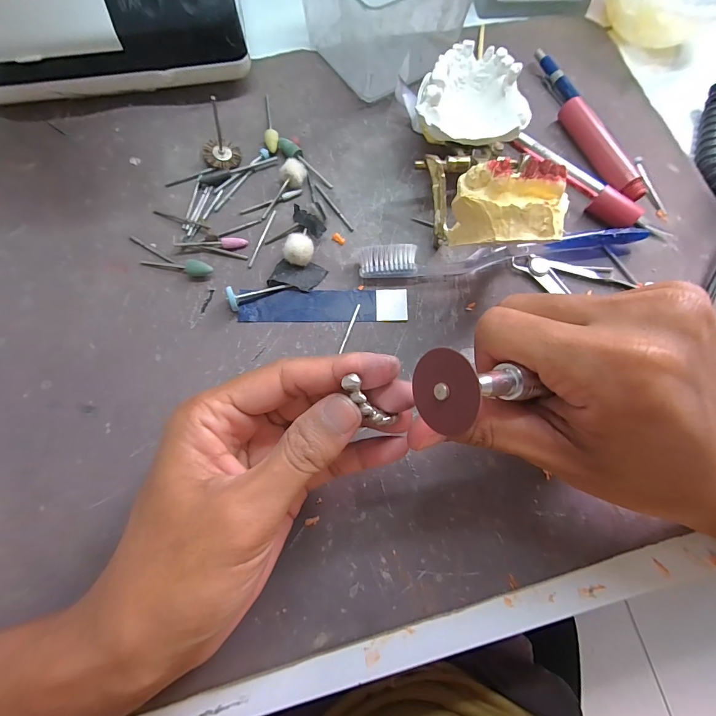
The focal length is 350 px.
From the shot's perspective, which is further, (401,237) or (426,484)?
(401,237)

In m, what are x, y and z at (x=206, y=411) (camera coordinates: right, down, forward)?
(-0.059, 0.021, 0.137)

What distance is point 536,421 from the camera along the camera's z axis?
132 millimetres

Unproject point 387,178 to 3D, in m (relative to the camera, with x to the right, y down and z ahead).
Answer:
(0.021, -0.126, 0.248)

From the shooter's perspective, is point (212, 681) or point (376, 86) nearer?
point (212, 681)

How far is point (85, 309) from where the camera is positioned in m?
0.214

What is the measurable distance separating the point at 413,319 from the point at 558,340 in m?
0.113

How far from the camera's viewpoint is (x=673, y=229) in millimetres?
248

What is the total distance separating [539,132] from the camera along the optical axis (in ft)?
0.885

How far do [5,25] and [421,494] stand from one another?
353 mm

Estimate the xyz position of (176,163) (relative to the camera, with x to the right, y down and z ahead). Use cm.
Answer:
(-12.4, -13.3, 24.0)

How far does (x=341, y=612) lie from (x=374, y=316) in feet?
0.523

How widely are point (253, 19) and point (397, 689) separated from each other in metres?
0.608

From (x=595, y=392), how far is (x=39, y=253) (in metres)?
0.302

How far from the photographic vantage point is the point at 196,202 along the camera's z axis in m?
0.234

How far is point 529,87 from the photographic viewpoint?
27.9 centimetres

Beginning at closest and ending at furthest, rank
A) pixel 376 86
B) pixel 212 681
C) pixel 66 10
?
pixel 212 681 → pixel 66 10 → pixel 376 86

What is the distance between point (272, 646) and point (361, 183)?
0.277m

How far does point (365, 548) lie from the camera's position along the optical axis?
18.4 cm

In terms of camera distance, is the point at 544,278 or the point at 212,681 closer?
the point at 212,681

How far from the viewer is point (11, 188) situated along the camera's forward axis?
0.226 meters

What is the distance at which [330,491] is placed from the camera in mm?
190

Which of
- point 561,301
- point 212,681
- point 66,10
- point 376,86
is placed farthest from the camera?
point 376,86
